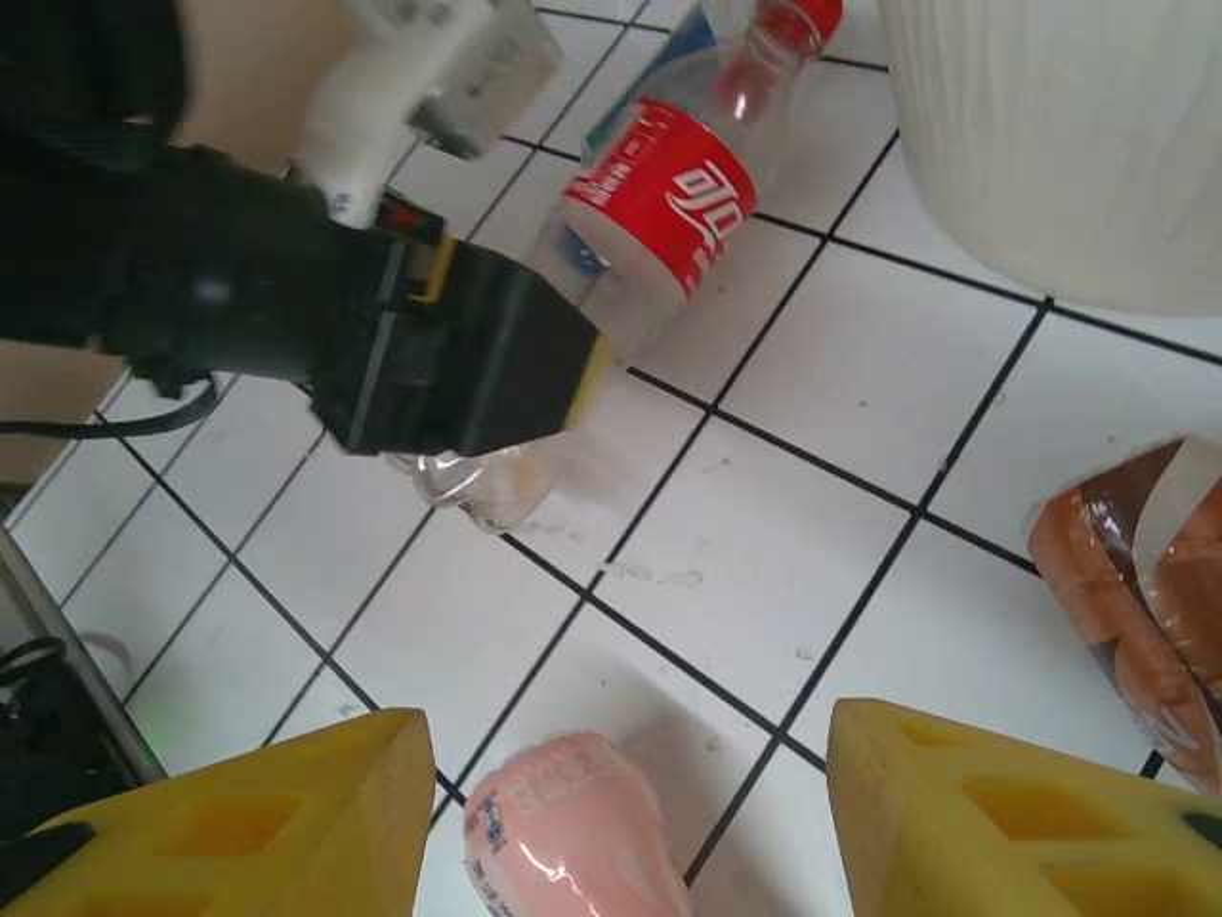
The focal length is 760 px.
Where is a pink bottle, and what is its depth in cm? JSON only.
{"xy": [566, 835], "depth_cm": 22.8}
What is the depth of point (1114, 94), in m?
0.204
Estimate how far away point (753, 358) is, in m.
0.344
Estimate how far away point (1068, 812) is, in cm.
6.8
